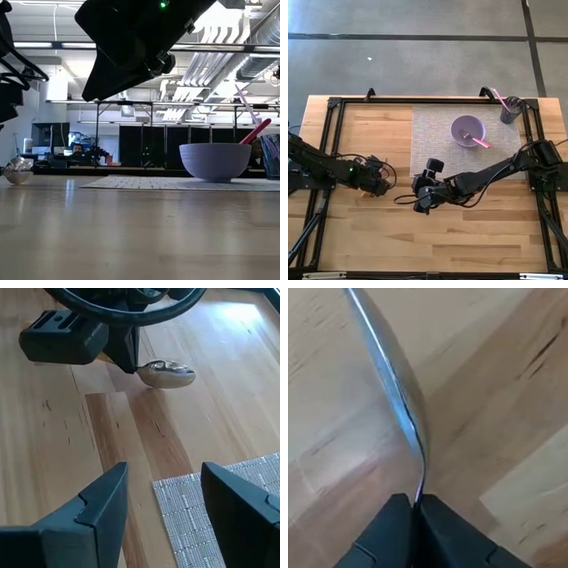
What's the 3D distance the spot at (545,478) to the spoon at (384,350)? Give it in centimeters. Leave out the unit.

6.3

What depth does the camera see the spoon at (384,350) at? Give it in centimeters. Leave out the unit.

12.5

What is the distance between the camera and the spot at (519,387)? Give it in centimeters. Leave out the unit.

13.1

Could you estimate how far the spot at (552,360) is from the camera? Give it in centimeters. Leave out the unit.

13.4

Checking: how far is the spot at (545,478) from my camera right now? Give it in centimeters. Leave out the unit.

12.6

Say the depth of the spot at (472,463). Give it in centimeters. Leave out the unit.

12.5

